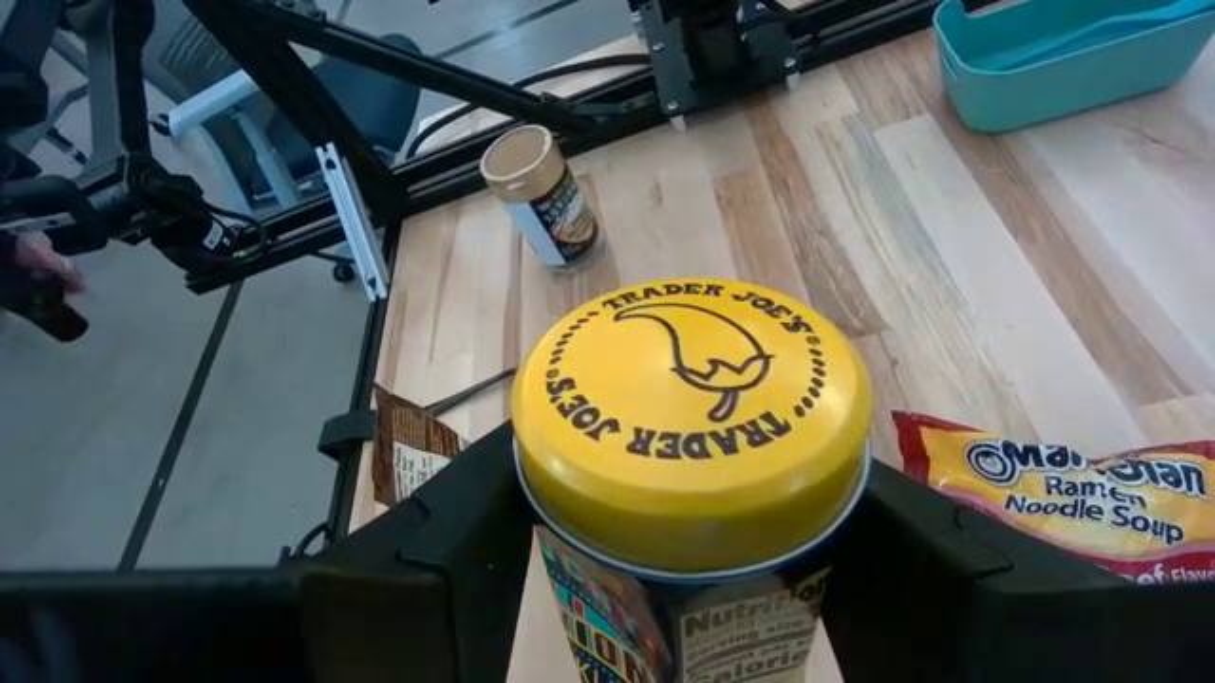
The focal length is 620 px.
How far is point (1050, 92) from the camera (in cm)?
40.7
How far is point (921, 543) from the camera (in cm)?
6.5
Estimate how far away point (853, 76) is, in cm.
53.1
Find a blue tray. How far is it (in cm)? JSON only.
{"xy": [1132, 65], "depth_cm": 39.3}
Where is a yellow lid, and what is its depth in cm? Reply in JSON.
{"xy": [690, 401], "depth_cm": 7.5}
